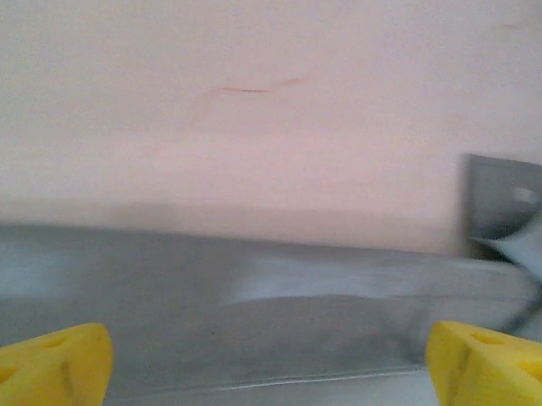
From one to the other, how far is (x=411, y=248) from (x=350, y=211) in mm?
55

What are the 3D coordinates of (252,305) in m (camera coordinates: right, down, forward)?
(-0.011, 0.061, 0.216)

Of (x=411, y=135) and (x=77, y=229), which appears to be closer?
(x=77, y=229)

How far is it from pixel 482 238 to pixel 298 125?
0.164 meters

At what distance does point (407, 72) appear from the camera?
0.263 m

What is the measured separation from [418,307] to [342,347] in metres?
0.063

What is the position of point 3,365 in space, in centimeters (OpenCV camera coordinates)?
(-5.3, 3.2, 7.0)

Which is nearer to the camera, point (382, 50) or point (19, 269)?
point (19, 269)

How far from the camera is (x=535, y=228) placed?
0.881 feet

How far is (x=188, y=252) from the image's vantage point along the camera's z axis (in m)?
0.206

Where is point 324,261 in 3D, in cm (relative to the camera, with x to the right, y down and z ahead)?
(3.4, 3.7, 23.2)

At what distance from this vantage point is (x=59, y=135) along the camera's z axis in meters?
0.187

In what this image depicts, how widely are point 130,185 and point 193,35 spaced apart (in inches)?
3.77

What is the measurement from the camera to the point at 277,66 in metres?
0.229

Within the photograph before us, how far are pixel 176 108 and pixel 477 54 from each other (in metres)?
0.238

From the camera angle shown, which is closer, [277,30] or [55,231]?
[55,231]

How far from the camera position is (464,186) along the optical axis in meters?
0.275

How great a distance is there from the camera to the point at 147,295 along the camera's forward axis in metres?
0.197

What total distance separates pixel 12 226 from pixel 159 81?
108 mm

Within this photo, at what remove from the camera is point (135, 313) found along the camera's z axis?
19.5cm

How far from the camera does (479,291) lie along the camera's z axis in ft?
0.867
